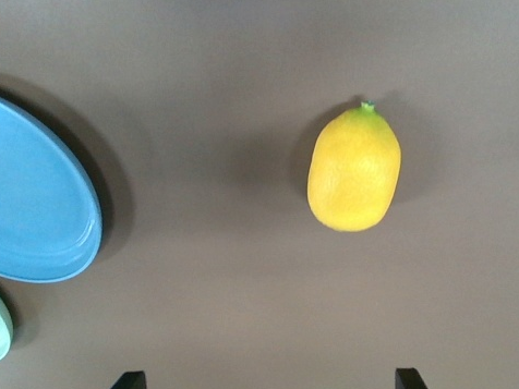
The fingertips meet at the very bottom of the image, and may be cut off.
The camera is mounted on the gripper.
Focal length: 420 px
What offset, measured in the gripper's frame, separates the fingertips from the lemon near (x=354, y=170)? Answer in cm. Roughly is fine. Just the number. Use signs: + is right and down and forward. [+5, -8, +11]
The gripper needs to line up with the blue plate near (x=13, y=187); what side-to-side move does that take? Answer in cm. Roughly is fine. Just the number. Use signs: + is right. -24
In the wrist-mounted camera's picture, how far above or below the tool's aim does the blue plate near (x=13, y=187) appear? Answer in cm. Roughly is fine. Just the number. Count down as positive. -7
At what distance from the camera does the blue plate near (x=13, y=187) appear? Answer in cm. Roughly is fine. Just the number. 37
